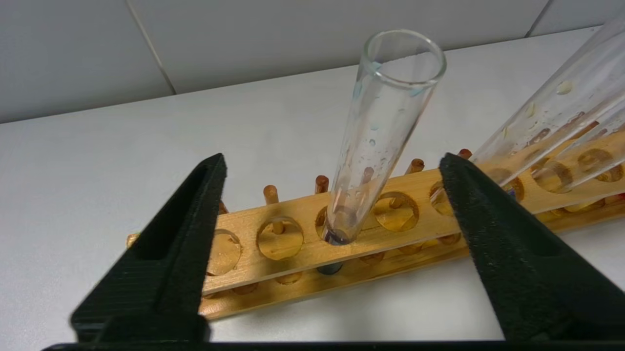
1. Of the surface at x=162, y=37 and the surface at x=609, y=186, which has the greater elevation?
The surface at x=609, y=186
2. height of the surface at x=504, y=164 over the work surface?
13.1 centimetres
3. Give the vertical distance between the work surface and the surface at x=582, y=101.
16.7 centimetres
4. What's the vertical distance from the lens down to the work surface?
23.3 centimetres
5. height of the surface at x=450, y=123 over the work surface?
0.0 centimetres
